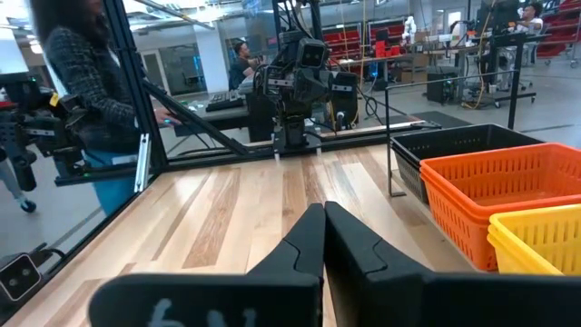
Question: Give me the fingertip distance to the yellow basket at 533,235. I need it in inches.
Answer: 7.6 inches

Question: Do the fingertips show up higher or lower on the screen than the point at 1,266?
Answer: higher

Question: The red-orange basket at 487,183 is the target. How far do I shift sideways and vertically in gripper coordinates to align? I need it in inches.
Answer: 8.3 inches right, then 3.2 inches down

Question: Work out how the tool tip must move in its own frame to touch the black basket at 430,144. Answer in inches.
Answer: 7.7 inches right, then 2.8 inches down, then 13.0 inches forward

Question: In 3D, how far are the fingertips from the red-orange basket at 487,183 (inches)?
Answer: 12.2 inches

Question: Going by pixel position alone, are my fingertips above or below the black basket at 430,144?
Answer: below

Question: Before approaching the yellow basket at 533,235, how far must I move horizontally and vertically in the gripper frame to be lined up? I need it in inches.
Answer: 6.4 inches right, then 2.6 inches down

